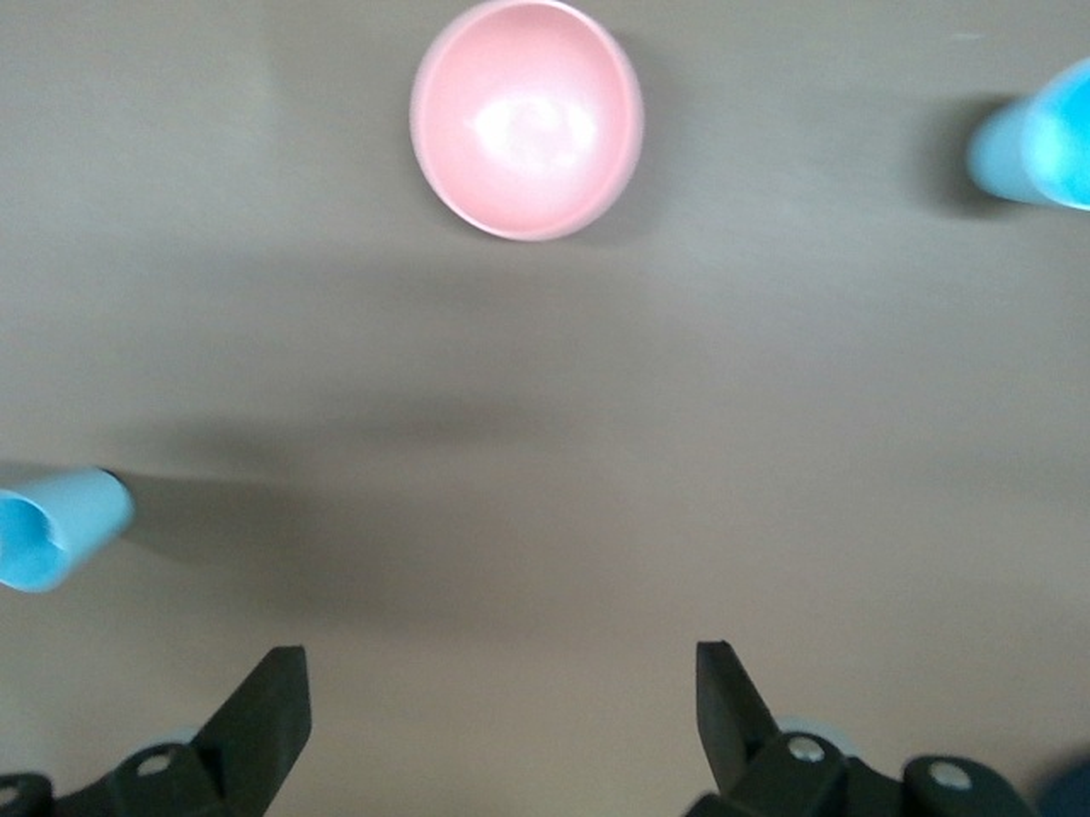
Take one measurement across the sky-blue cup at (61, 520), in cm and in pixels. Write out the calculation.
Physical size ≈ 7.2 cm
Opposite edges: (50, 478), (73, 567)
Apparent size = sqrt((73 - 50)^2 + (567 - 478)^2) = 92 px
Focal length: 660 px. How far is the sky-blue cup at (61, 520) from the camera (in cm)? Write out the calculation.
Depth = focal length * physical size / apparent size = 660 * 7.2 / 92 = 51.7 cm
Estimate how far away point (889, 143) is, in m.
0.42
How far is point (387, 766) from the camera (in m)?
0.60
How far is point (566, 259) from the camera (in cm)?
46.0
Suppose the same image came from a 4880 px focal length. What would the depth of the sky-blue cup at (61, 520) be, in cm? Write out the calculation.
Depth = focal length * physical size / apparent size = 4880 * 7.2 / 92 = 381.9 cm
